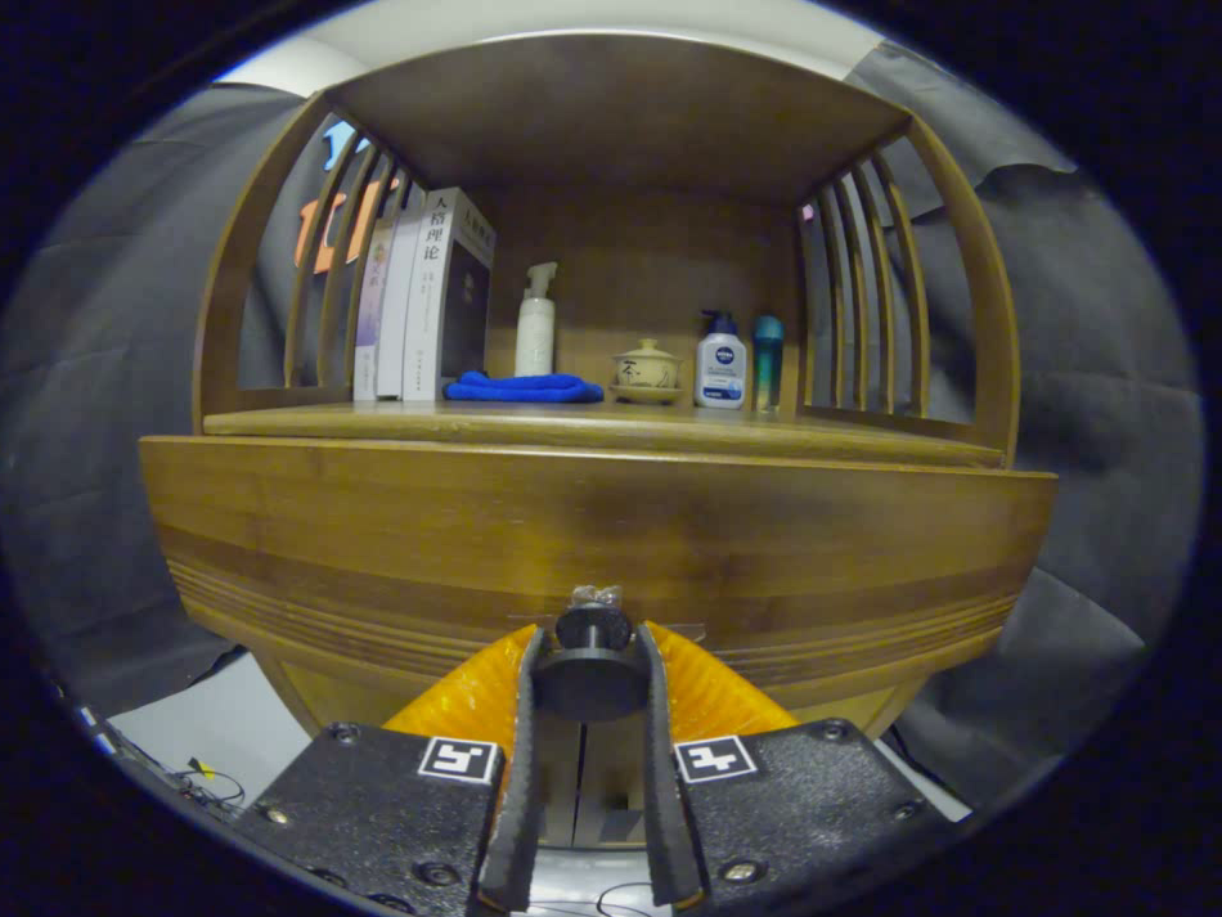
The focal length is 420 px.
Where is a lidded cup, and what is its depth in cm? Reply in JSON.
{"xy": [647, 369], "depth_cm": 43.2}
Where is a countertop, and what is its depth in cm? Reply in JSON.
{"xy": [598, 431], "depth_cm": 15.7}
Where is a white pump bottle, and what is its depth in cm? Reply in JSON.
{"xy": [535, 322], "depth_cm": 45.4}
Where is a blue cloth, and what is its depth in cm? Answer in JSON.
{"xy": [524, 387], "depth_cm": 37.8}
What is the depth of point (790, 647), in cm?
15.8
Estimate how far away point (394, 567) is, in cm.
15.4
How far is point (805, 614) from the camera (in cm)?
15.6
